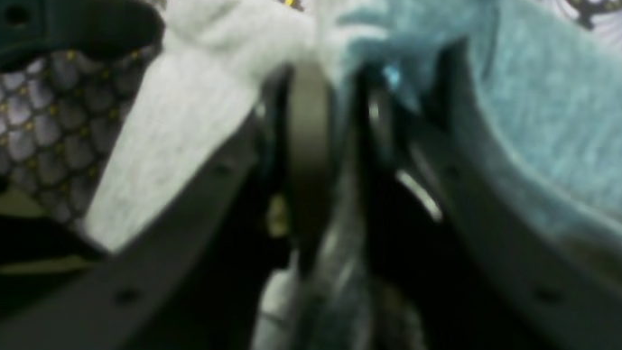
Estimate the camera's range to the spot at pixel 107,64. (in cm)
32
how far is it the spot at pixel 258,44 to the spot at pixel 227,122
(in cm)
4
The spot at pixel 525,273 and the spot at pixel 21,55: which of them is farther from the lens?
spot at pixel 21,55
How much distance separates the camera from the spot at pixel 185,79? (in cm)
27
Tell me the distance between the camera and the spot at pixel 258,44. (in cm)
25
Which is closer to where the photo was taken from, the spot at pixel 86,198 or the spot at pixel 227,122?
spot at pixel 227,122
